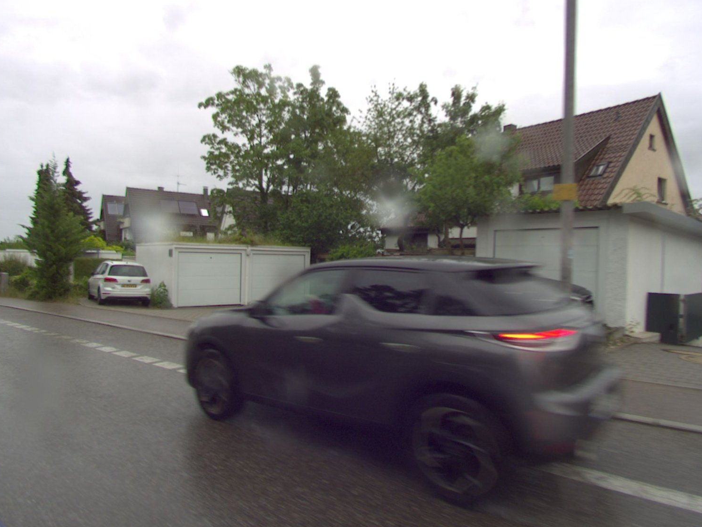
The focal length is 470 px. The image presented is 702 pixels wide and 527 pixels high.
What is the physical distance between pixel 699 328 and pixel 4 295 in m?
26.0

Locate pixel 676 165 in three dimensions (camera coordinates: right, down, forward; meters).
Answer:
(15.42, -4.50, 22.87)

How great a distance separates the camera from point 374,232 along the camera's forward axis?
27.3 metres

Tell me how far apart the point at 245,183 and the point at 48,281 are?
1045cm

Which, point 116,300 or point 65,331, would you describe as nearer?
point 65,331

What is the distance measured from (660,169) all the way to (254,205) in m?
20.0

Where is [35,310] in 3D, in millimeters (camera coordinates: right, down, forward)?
(-10143, 1471, 14861)

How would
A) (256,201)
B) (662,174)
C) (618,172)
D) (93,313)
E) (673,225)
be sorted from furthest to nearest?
(256,201), (662,174), (618,172), (93,313), (673,225)

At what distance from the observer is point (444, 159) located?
1402 cm

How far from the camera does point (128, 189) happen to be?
176 feet

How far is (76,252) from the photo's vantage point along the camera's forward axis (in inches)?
720

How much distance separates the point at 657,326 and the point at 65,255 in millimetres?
20180

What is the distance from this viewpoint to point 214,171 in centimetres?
2465

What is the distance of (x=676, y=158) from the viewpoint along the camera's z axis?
2272cm

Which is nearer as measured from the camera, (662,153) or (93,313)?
(93,313)

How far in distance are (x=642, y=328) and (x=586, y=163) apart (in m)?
20.7

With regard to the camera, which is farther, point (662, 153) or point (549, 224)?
point (662, 153)

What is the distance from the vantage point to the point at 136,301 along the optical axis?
57.2 feet

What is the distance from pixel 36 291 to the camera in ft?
62.6

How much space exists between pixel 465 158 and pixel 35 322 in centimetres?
1199

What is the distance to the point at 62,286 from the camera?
58.7ft

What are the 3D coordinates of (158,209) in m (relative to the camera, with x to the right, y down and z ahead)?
(-22.42, -6.13, 53.98)

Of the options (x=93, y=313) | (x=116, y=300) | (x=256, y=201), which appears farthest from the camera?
(x=256, y=201)
